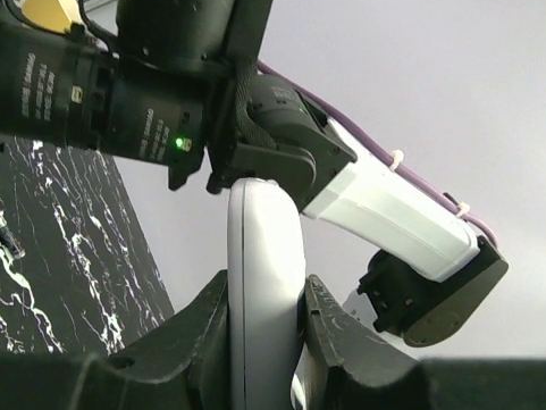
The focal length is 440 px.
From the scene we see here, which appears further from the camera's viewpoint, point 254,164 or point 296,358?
point 254,164

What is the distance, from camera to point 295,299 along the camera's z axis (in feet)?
0.373

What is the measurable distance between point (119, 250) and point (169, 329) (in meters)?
0.617

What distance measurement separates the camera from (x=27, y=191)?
48.5cm

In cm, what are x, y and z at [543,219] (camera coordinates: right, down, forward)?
(51.4, 2.8, 83.4)

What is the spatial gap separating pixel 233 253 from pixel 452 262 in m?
0.315

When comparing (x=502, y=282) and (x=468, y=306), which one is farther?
(x=502, y=282)

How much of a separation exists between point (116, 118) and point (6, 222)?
0.892ft

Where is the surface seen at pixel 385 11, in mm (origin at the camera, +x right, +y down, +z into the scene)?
(217, -372, 865)

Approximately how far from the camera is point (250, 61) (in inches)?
9.15

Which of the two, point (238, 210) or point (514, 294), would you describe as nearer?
point (238, 210)

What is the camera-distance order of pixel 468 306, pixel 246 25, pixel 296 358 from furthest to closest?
pixel 468 306
pixel 246 25
pixel 296 358

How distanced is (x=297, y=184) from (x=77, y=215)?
0.423 m

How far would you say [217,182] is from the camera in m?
0.250

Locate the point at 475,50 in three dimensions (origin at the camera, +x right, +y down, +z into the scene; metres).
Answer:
(0.386, -0.294, 0.851)

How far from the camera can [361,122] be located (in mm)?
858

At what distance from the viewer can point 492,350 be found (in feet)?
2.733

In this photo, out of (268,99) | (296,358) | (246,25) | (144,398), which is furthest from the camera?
(268,99)

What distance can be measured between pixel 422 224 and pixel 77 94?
0.254m

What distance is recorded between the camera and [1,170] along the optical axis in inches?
17.87

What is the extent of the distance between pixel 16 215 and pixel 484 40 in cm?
84.2

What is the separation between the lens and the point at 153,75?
0.229m

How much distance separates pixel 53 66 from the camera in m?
0.216
